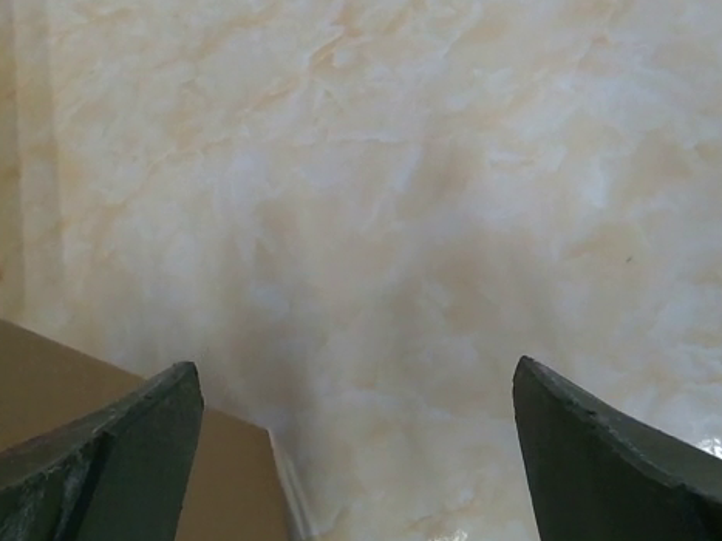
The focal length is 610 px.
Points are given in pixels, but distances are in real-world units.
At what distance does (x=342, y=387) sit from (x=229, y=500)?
0.068 metres

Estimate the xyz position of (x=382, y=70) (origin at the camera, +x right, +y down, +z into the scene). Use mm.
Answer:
(11, -97, 298)

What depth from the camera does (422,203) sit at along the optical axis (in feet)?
0.889

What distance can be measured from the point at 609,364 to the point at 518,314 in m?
0.039

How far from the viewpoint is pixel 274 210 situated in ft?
0.973

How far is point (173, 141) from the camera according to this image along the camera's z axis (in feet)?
1.085

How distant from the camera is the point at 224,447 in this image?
0.227 metres

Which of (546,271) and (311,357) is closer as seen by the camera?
(546,271)

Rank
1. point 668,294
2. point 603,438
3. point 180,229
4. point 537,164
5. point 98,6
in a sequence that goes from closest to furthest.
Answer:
point 603,438, point 668,294, point 537,164, point 180,229, point 98,6

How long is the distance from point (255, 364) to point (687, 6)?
24.3cm

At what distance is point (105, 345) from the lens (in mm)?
309

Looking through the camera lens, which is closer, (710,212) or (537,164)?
(710,212)

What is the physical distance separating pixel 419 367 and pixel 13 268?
0.245 meters

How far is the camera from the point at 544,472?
0.398 feet

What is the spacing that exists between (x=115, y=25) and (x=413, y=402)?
0.293m

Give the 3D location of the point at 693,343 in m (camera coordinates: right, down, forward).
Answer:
(0.123, 0.027, 0.218)

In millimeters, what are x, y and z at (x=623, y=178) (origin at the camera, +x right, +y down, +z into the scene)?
(107, -37, 244)

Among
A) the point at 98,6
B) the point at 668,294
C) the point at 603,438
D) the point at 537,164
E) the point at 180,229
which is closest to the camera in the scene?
the point at 603,438

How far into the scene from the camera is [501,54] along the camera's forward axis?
278 millimetres

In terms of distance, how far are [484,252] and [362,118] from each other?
0.092 m

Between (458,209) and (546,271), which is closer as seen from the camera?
(546,271)

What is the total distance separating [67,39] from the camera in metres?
0.384

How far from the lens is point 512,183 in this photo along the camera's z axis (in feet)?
0.851
